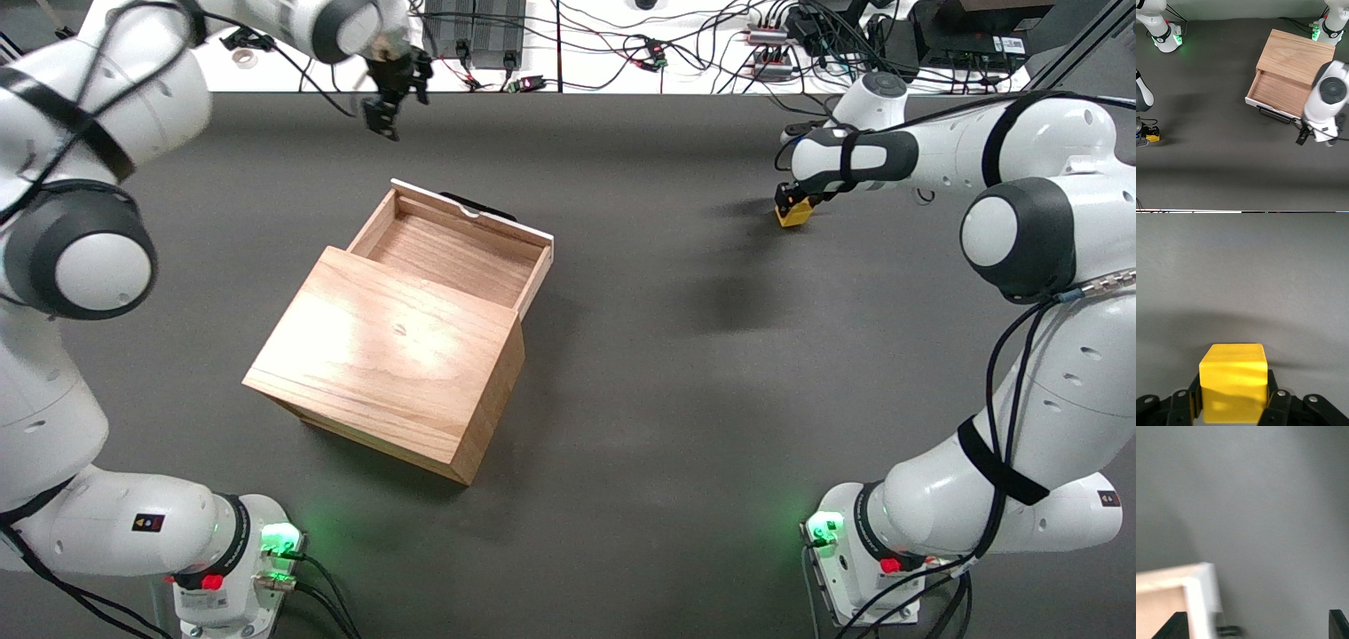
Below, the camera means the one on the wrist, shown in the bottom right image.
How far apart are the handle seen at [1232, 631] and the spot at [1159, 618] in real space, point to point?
about 16.9 centimetres
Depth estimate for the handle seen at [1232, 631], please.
about 43.9 centimetres
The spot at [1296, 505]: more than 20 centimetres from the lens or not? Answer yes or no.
yes
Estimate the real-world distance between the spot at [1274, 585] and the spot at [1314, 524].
about 12.8 centimetres
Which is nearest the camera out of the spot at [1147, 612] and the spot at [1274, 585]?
the spot at [1147, 612]
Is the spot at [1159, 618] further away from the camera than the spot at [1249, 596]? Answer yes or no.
no
